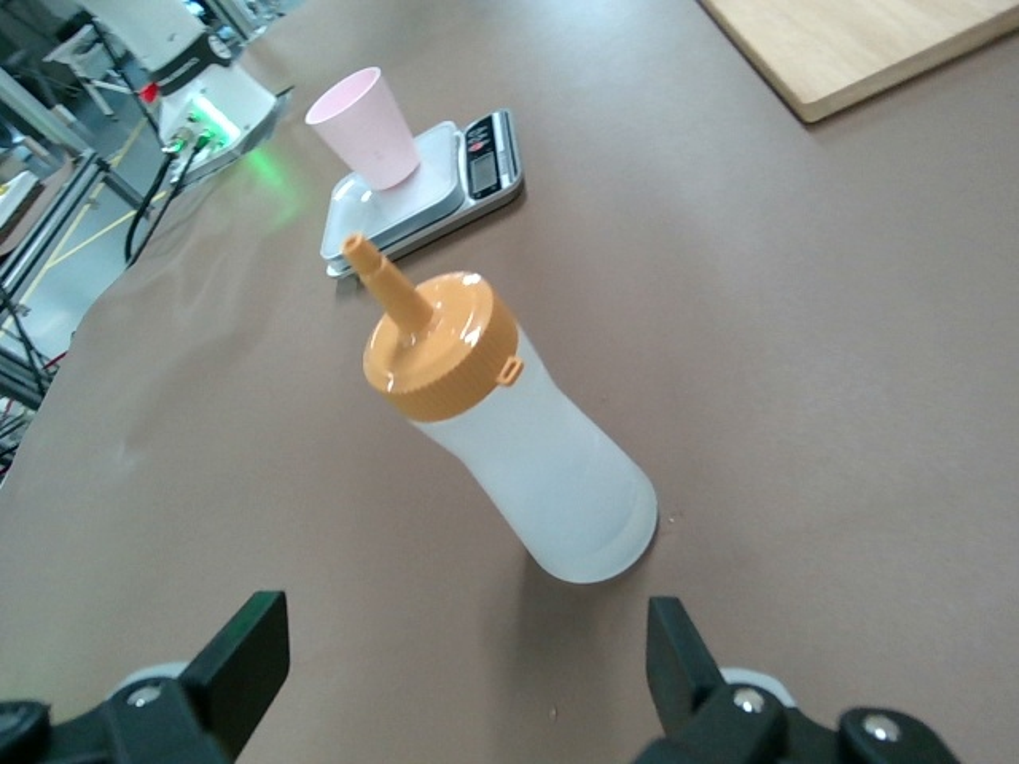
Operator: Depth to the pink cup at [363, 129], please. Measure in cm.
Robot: 52cm
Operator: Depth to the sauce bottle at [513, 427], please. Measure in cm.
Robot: 21cm
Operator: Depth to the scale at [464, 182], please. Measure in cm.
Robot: 55cm
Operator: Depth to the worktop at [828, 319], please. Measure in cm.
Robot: 32cm
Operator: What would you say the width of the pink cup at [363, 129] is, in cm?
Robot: 7cm
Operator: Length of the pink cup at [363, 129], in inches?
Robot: 4in
